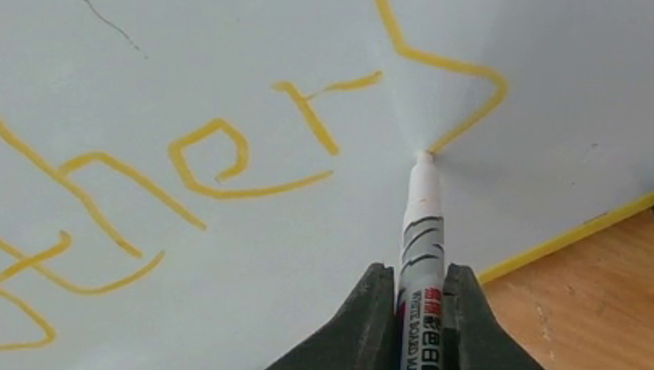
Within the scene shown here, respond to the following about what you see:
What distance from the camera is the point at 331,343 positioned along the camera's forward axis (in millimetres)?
100

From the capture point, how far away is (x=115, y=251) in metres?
0.21

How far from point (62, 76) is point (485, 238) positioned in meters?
0.12

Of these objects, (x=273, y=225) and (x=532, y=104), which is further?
(x=273, y=225)

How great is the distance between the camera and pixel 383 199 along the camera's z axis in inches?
7.94

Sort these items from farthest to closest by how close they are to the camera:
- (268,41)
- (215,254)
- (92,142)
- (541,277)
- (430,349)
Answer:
(541,277), (215,254), (92,142), (268,41), (430,349)

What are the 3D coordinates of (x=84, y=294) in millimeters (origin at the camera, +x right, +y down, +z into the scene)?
(-72, 34, 227)

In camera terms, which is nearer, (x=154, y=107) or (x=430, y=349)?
(x=430, y=349)

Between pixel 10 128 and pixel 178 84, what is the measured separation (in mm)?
44

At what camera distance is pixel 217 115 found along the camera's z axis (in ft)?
0.60

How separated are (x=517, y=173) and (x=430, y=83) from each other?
0.04m

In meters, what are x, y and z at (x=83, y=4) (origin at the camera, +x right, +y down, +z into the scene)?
(-0.053, -0.040, 0.165)

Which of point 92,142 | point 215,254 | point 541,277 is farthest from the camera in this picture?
point 541,277

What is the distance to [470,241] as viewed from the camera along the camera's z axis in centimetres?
21.4

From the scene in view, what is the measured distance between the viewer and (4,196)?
0.20 metres

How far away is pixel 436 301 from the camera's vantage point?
0.397 feet

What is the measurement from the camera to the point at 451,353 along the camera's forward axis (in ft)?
0.34

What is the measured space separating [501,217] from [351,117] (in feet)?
0.19

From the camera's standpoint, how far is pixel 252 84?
0.18 meters

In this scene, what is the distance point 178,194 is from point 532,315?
0.13 m

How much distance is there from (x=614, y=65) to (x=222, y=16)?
98mm

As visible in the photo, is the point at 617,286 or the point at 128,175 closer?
the point at 128,175

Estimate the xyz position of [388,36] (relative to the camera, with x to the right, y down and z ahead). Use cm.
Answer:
(1.5, -3.6, 16.7)
